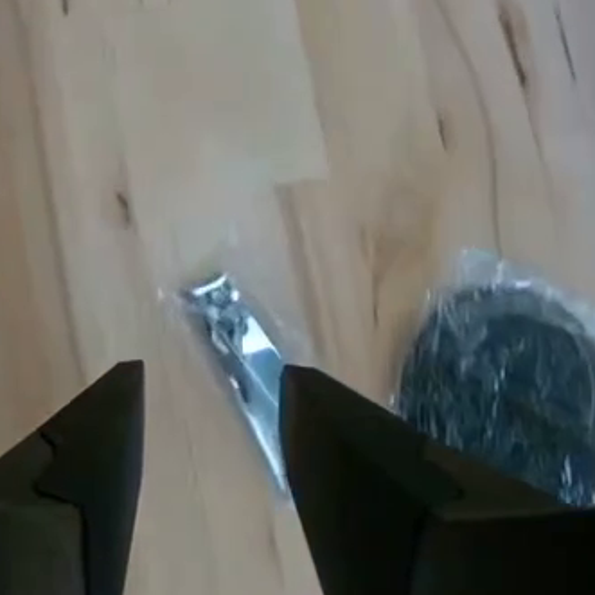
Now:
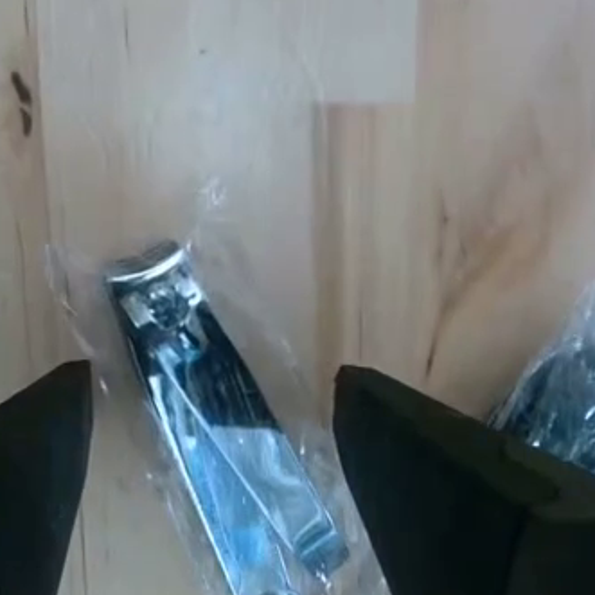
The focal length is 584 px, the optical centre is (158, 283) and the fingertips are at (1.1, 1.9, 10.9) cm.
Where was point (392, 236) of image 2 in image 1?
[336, 247]
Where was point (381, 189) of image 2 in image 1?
[323, 224]
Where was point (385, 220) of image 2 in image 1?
[329, 240]
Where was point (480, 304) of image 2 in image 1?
[397, 276]
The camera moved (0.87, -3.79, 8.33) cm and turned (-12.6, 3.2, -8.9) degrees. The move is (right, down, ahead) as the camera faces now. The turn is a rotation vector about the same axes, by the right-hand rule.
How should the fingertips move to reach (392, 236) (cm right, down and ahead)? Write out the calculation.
Match in image 1: (336, 247)
Lens distortion: small
With the camera's turn undone = (336, 247) rotated by (12.6, -3.2, 8.9) degrees = (320, 143)
Disparity in y = 143 - 236 = -93 px
Pixels from centre = 143 - 283 = -140 px
Depth = (focal length * move down - pixels from centre * move ahead) / disparity = (584 * (-3.79) - (-140) * 8.33) / (-93) = (-2213.36 - (-1166.2)) / (-93) = -1047.16 / (-93) = 11.3 cm
Right of the camera = (x - centre x) * depth / focal length = (392 - 158) * 11.3 / 584 = 4.5 cm
Down from the camera = (y - centre y) * depth / focal length = (236 - 283) * 11.3 / 584 = -0.9 cm
From the fingertips = (right, down, depth) - fingertips = (4.5, -0.9, 11.3) - (1.1, 1.9, 10.9) = (3.4, -2.8, 0.4) cm
If I closed now, would that point be between the fingertips? no
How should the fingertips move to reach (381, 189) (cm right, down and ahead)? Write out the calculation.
Match in image 1: (323, 224)
Lens distortion: small
With the camera's turn undone = (323, 224) rotated by (12.6, -3.2, 8.9) degrees = (312, 117)
Disparity in y = 117 - 189 = -72 px
Pixels from centre = 117 - 283 = -166 px
Depth = (focal length * move down - pixels from centre * move ahead) / disparity = (584 * (-3.79) - (-166) * 8.33) / (-72) = (-2213.36 - (-1382.78)) / (-72) = -830.58 / (-72) = 11.5 cm
Right of the camera = (x - centre x) * depth / focal length = (381 - 158) * 11.5 / 584 = 4.4 cm
Down from the camera = (y - centre y) * depth / focal length = (189 - 283) * 11.5 / 584 = -1.9 cm
From the fingertips = (right, down, depth) - fingertips = (4.4, -1.9, 11.5) - (1.1, 1.9, 10.9) = (3.3, -3.8, 0.6) cm
If I closed now, would that point be between the fingertips? no
